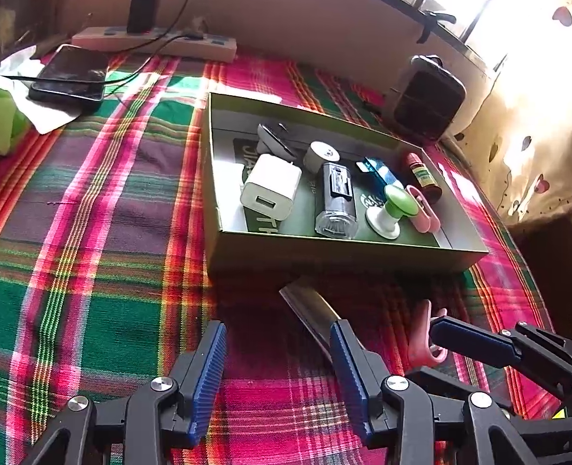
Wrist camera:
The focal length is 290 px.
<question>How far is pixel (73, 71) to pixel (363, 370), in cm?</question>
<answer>34.2 centimetres.</answer>
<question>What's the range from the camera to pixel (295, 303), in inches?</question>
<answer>6.0 inches.</answer>
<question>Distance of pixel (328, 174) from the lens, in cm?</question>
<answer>22.0 centimetres.</answer>
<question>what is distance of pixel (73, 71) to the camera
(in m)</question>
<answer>0.204 metres.</answer>
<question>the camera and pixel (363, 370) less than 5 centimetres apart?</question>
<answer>No.</answer>
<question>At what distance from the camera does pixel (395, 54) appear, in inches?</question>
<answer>19.4 inches.</answer>
